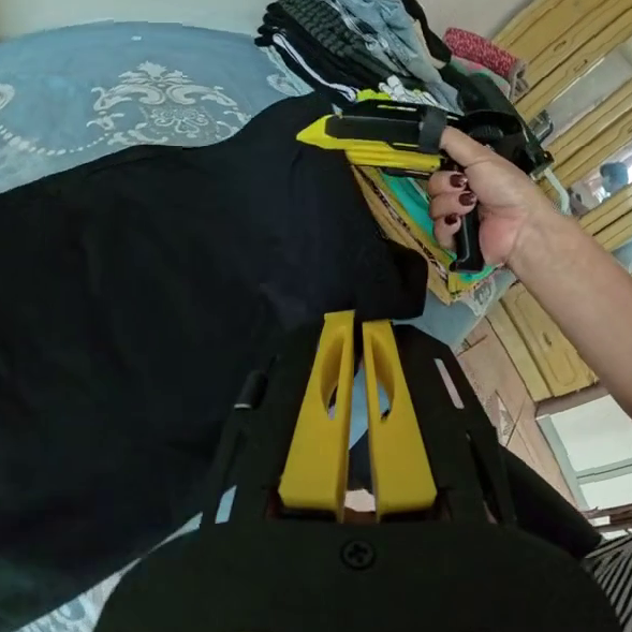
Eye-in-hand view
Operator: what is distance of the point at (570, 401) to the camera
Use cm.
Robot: It's about 162.9 centimeters away.
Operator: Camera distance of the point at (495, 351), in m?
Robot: About 1.914 meters from the camera.
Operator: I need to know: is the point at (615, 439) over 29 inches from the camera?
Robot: yes
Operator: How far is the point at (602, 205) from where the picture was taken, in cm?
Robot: I'd estimate 126.0 centimeters.
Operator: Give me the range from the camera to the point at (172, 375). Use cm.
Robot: About 31.1 centimeters.
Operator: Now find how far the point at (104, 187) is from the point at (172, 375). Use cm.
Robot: Around 29.9 centimeters, point to point.
